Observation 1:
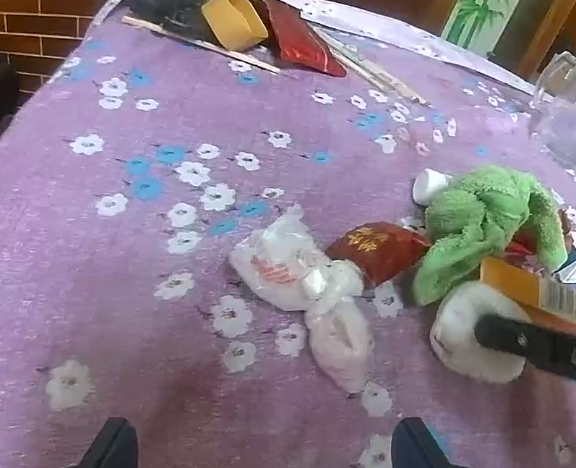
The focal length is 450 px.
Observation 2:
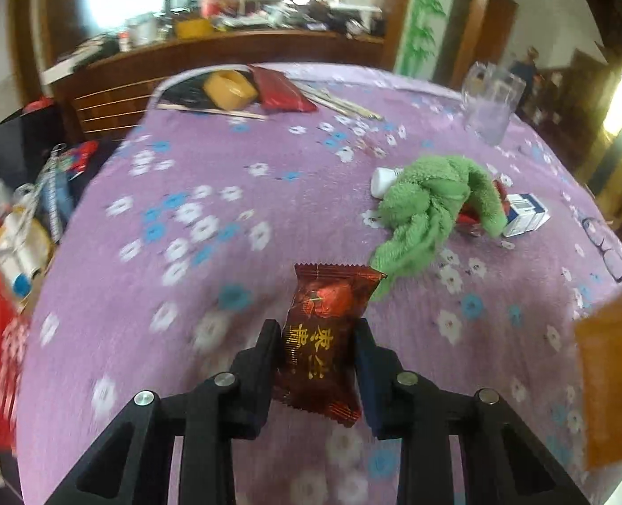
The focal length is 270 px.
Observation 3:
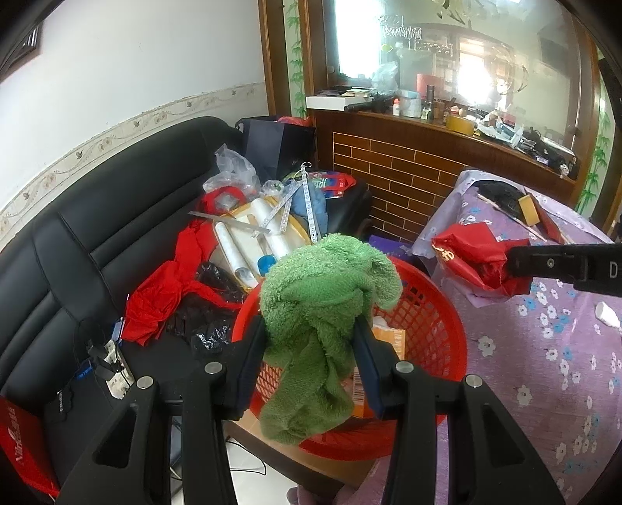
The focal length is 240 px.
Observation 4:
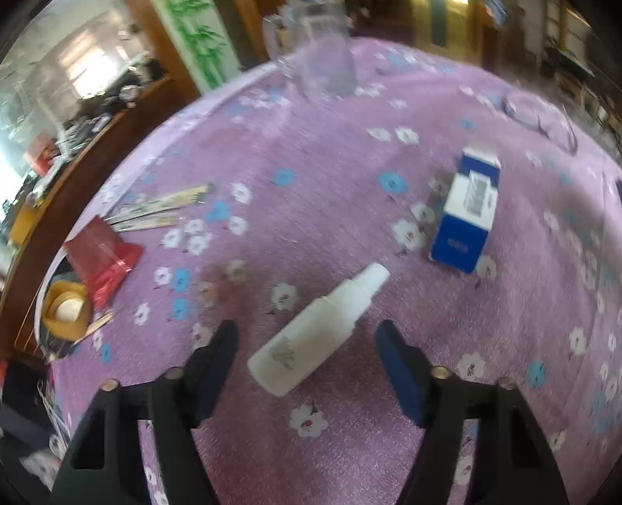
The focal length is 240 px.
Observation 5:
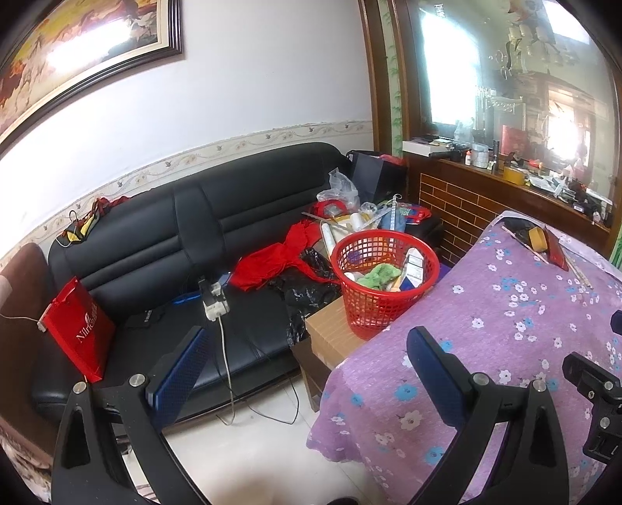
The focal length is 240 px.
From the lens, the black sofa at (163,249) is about 94.9 cm away.
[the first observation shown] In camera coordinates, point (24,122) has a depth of 29.9 cm.
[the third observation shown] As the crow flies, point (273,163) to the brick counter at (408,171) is 55.1 cm.
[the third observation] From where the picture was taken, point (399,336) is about 23.7 cm away.
